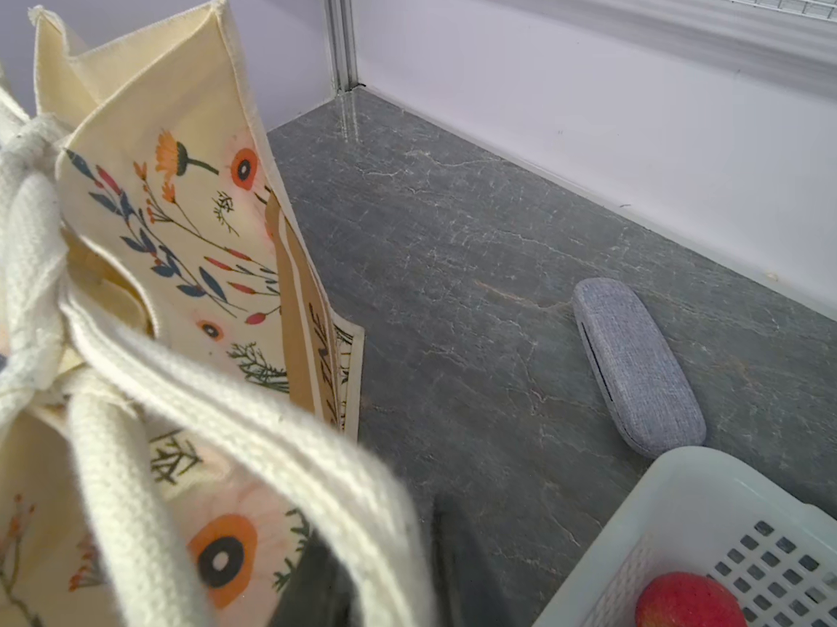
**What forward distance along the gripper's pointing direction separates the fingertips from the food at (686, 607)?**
Still 8.8 centimetres.

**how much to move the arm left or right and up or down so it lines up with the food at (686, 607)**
Translate 15.9 centimetres right and 19.2 centimetres down.

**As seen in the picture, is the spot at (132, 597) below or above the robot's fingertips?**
The spot at (132, 597) appears below the robot's fingertips in the picture.

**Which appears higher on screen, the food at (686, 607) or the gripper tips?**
The gripper tips are higher in the image.

